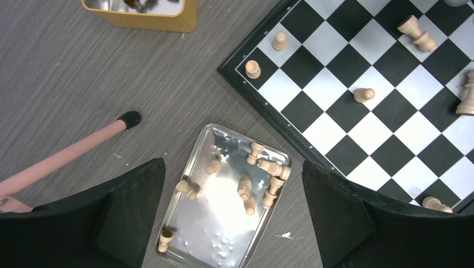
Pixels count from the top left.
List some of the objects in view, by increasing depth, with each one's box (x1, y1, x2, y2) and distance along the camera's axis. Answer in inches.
1. pink rod: [0, 119, 127, 197], 7.6 in
2. wooden chess piece: [397, 15, 437, 52], 9.6 in
3. wooden chess piece: [245, 60, 261, 79], 9.8 in
4. wooden chess piece: [272, 31, 287, 51], 9.8 in
5. yellow box: [81, 0, 198, 32], 9.8 in
6. wooden chess piece: [354, 88, 375, 103], 9.9 in
7. black and white chessboard: [219, 0, 474, 211], 10.5 in
8. wooden chess piece: [258, 159, 291, 180], 11.3 in
9. wooden chess piece: [247, 142, 264, 165], 11.3 in
10. wooden chess piece: [262, 176, 285, 209], 11.4 in
11. wooden chess piece: [238, 176, 252, 201], 11.4 in
12. wooden chess piece: [244, 196, 256, 216], 11.5 in
13. wooden chess piece: [205, 159, 221, 175], 11.7 in
14. wooden chess piece: [176, 180, 197, 200], 11.8 in
15. wooden chess piece: [158, 230, 173, 253], 12.3 in
16. silver metal tray: [157, 124, 291, 268], 12.5 in

